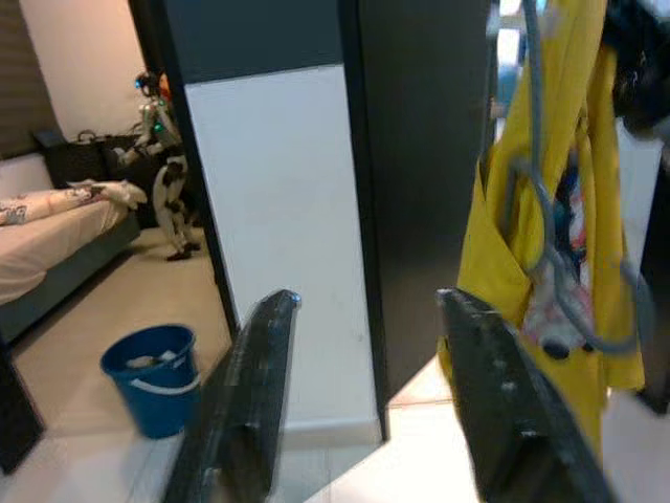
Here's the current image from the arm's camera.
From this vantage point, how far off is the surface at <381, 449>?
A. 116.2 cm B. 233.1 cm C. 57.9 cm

A. 116.2 cm

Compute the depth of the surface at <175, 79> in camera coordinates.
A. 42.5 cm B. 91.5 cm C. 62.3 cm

B. 91.5 cm

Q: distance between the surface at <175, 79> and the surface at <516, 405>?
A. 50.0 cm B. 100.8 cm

B. 100.8 cm

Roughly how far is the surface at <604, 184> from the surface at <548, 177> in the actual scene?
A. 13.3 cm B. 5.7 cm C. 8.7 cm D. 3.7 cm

B. 5.7 cm

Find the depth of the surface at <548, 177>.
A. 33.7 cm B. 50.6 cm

A. 33.7 cm

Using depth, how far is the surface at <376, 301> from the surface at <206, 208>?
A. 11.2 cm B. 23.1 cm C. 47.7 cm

C. 47.7 cm

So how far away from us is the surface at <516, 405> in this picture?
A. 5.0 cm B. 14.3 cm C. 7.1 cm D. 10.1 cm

C. 7.1 cm

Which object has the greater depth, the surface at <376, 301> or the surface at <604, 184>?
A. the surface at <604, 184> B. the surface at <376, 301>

B. the surface at <376, 301>

